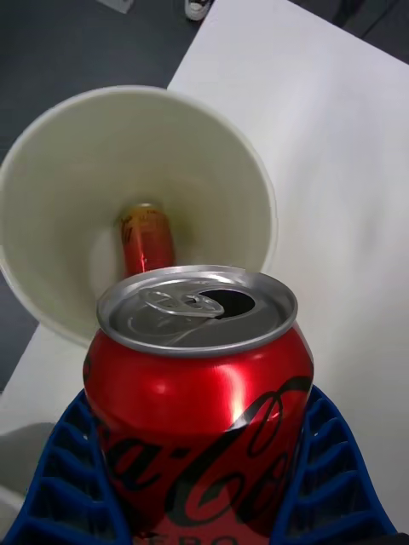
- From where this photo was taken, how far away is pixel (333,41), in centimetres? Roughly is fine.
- 62 centimetres, roughly.
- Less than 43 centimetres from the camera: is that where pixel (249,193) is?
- yep
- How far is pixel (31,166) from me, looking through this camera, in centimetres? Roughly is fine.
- Around 26 centimetres.
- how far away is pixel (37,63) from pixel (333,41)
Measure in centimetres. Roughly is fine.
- 125 centimetres or so.
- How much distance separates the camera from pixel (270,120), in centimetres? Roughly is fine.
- Estimated at 56 centimetres.
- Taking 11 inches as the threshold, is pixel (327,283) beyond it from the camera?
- yep
